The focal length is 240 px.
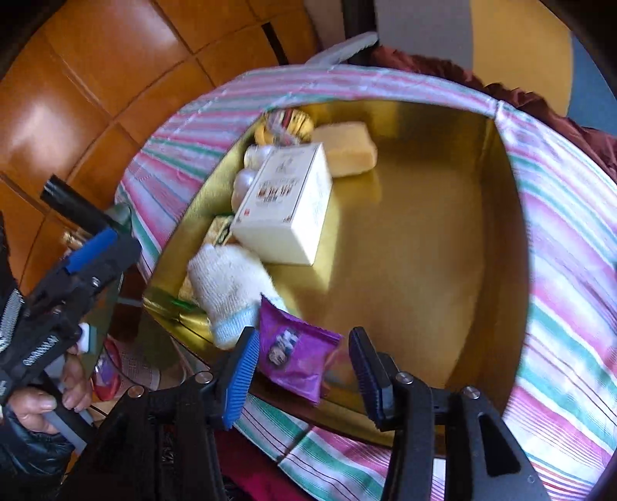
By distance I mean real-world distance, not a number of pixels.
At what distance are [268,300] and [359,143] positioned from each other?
0.158m

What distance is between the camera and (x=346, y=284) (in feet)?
0.570

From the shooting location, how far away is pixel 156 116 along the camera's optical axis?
1.956 ft

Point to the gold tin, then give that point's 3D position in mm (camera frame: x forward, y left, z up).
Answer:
[417,270], at (160, -83, -1)

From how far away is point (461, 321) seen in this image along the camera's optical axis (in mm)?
134

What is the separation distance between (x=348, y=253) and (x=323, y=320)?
5.6 cm

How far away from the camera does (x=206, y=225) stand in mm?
227

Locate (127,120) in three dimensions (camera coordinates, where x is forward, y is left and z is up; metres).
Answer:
(0.514, 0.599, 0.508)

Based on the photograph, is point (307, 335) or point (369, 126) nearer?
point (307, 335)

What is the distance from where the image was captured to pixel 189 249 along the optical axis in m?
0.214

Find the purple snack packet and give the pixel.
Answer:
[297,357]

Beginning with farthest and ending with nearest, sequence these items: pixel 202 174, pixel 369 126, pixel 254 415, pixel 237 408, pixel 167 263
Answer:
pixel 202 174 > pixel 369 126 > pixel 167 263 > pixel 254 415 > pixel 237 408

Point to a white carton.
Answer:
[287, 208]

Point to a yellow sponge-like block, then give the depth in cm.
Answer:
(345, 154), 18.8 cm

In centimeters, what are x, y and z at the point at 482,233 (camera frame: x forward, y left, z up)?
(15.0, -14.5, 2.9)

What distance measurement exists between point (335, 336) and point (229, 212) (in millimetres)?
189

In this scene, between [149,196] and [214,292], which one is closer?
[214,292]

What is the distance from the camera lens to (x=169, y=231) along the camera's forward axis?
0.943 ft

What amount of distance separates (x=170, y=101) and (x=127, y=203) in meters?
0.509

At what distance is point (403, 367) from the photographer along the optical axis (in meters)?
0.136

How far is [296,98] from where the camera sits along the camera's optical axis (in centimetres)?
33.9
